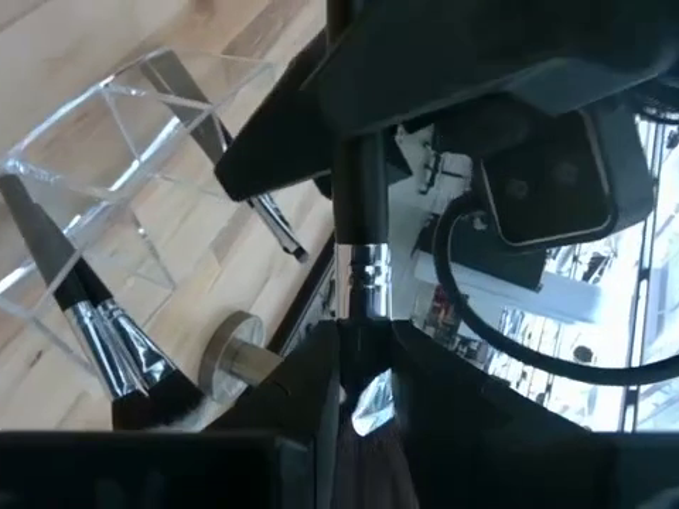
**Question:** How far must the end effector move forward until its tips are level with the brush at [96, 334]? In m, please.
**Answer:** 0.078 meters

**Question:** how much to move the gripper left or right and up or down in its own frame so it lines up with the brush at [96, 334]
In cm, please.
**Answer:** Left 10.7 centimeters, then down 4.6 centimeters

